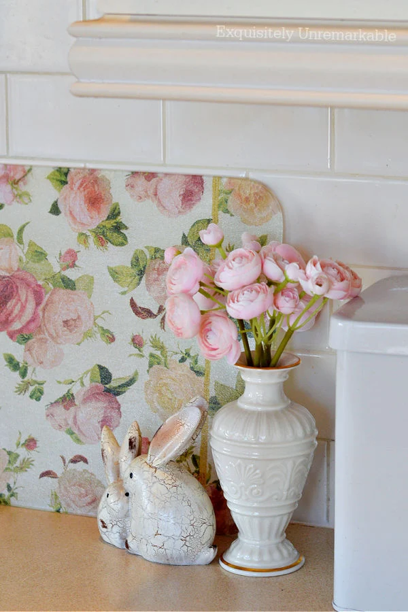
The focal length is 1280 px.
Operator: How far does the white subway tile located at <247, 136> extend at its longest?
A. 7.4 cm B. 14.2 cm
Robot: B. 14.2 cm
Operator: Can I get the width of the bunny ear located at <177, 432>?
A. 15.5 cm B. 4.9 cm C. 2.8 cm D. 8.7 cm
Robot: C. 2.8 cm
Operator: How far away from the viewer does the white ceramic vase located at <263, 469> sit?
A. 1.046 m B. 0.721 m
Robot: A. 1.046 m
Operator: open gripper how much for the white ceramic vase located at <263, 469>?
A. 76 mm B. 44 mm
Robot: A. 76 mm
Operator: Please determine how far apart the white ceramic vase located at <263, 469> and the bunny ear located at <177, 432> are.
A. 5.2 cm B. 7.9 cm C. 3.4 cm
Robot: B. 7.9 cm
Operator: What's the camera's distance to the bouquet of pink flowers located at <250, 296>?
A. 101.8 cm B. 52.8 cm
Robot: A. 101.8 cm
